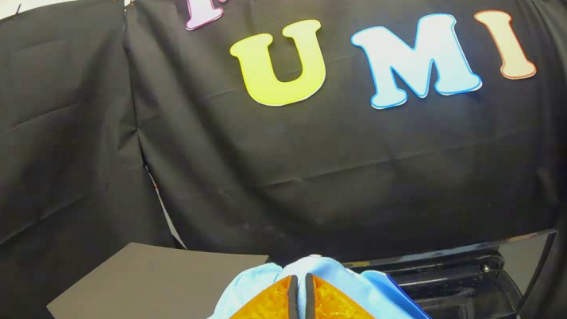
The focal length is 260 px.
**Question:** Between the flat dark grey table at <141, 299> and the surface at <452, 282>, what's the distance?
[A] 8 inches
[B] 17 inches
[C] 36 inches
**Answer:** [B] 17 inches

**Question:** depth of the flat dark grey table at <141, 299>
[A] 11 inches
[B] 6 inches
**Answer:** [A] 11 inches

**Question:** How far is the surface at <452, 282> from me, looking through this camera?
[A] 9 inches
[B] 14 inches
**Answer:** [A] 9 inches

